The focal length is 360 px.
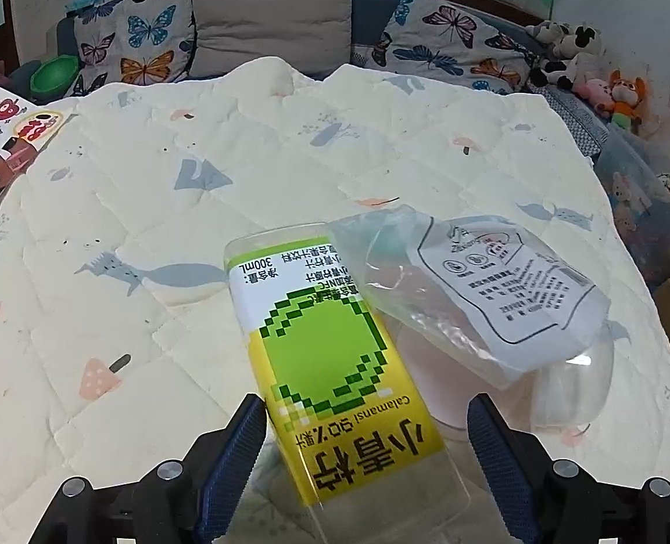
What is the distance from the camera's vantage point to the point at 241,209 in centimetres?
22.8

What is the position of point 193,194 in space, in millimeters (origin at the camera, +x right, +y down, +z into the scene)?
(-99, -55, 233)

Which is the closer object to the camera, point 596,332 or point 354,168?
point 596,332

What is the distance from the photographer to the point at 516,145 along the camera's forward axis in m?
0.331

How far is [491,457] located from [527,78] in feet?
5.147

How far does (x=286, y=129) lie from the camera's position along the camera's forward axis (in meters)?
0.294

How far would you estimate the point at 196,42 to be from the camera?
1117 mm

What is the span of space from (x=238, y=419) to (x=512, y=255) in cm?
11.5

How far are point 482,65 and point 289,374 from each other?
142.0cm

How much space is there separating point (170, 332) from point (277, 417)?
9.0 centimetres

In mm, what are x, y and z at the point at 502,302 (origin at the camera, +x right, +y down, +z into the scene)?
(50, 9, 99)

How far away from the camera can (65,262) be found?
189 millimetres

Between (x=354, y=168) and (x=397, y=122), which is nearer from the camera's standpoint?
(x=354, y=168)

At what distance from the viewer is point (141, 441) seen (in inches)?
5.17

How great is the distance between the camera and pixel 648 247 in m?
0.640

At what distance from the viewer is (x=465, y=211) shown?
0.252 m

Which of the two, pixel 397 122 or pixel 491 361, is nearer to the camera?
pixel 491 361
